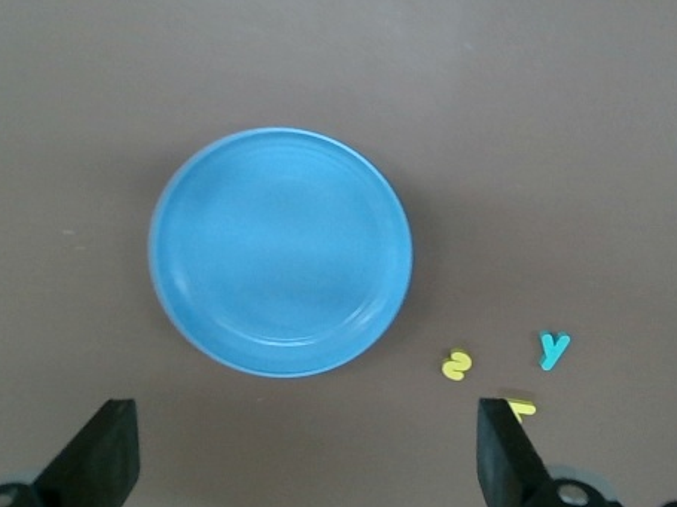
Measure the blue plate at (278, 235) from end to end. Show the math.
Physical span ≈ 19.8 cm
Opposite edges: (149, 252), (411, 252)
Apparent span = 411 - 149 = 262 px
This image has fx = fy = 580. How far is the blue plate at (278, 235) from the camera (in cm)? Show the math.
Distance = focal length × physical span / apparent span = 580 × 19.8 / 262 = 43.8 cm
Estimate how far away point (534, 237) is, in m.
0.462
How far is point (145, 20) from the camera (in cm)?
42.7
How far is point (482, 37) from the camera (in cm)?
43.3
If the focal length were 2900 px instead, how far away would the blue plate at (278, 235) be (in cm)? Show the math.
Distance = focal length × physical span / apparent span = 2900 × 19.8 / 262 = 219.2 cm
